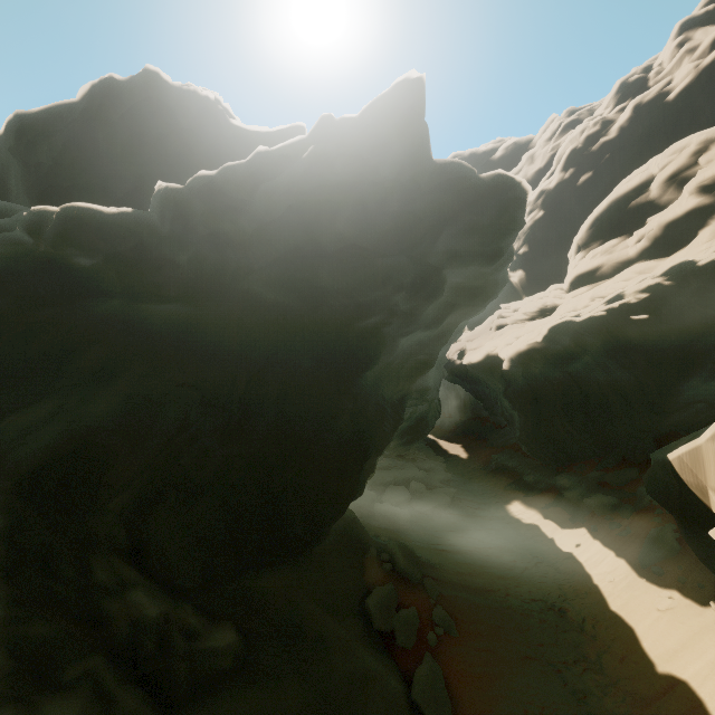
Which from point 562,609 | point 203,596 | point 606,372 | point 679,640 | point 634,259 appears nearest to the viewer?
point 203,596

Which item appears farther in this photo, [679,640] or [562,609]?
[562,609]

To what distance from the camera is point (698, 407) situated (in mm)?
19797

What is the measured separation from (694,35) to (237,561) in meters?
64.6

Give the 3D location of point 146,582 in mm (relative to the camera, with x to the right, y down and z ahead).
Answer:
(-5375, 5746, 9125)

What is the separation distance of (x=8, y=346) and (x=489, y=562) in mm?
19418

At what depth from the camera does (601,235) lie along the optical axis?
1244 inches

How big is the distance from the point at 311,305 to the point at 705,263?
16.2 metres

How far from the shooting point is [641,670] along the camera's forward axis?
10273 millimetres

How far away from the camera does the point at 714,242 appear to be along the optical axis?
20.5 metres

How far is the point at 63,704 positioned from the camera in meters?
6.28

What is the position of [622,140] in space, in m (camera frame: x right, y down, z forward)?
(31.68, -25.95, 42.69)

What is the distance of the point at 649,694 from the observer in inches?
380

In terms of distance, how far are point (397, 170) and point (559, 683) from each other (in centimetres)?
1671

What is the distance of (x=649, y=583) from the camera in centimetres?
1301

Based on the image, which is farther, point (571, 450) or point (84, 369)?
point (571, 450)

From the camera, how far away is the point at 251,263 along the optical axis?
1415 cm

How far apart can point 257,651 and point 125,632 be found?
3115 mm

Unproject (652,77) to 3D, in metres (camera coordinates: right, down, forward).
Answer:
(35.18, -33.32, 42.56)

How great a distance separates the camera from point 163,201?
1371 cm

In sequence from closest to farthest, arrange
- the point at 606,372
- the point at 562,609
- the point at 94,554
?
the point at 94,554 < the point at 562,609 < the point at 606,372

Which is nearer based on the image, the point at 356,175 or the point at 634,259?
the point at 356,175

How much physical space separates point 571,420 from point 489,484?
8.19 meters
